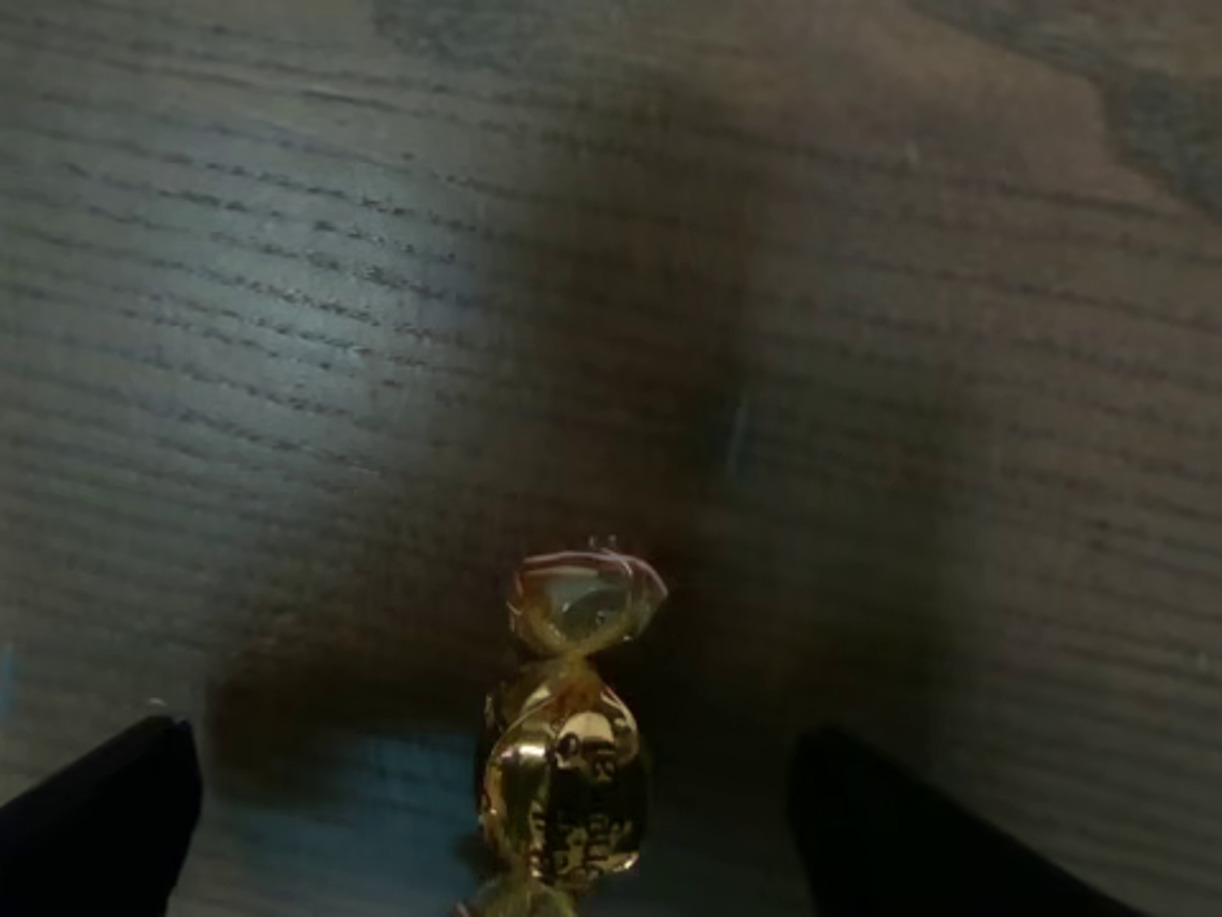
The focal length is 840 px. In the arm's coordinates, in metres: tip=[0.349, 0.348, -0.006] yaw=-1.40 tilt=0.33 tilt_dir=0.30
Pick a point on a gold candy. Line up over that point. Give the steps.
Gold candy: at (566, 742)
Spot straight below the gripper: (514, 722)
Gap right in the image ≈ 0.006 m
Gap up in the image ≈ 0.002 m
Image right, in the arm's axes = (cos(yaw), sin(yaw)) = (cos(-1.40), sin(-1.40)) = (0.170, -0.985)
Image up, in the arm's axes = (-sin(yaw), cos(yaw)) = (0.985, 0.170)
Move = gap right × image right + gap up × image up = 0.006 × (0.170, -0.985) + 0.002 × (0.985, 0.170) = (0.003, -0.006) m
Target = tip + move = (0.349, 0.348) + (0.003, -0.006) = (0.352, 0.342) m
Distance to move = √(0.003² + (-0.006)²) = 0.007 m
Already lined up (within 0.02 m)? 0.007 < 0.02, so yes
